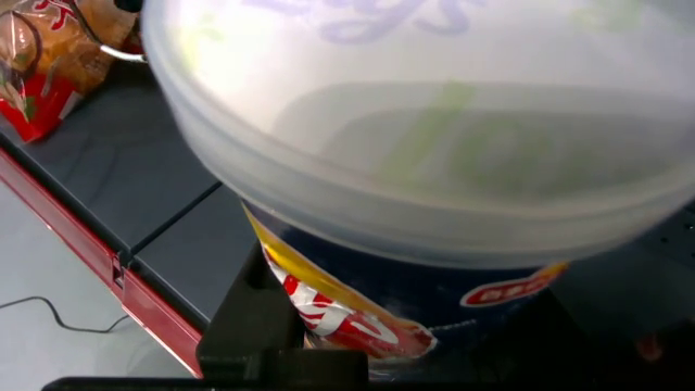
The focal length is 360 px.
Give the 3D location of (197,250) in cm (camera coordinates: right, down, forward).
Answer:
(-11.7, 4.1, 28.1)

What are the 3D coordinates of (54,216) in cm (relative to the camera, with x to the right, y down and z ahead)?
(-24.9, 1.5, 30.5)

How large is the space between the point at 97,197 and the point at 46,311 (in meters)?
1.127

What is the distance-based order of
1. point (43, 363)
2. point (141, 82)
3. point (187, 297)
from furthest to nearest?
point (43, 363), point (141, 82), point (187, 297)

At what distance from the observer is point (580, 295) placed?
0.286m

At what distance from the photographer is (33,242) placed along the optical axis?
3.998 ft

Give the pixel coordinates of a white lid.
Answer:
(434, 130)

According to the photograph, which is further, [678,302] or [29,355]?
[29,355]

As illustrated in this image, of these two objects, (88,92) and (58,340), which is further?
(58,340)

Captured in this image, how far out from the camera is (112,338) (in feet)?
3.533

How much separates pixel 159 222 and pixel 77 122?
0.161 m

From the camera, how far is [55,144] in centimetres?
34.0

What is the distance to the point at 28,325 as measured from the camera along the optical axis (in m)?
1.088

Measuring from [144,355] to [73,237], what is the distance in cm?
94.3

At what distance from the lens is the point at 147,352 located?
1060 millimetres

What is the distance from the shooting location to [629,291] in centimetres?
29.0

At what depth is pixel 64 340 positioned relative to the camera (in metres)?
1.071

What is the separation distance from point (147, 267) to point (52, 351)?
3.699 ft
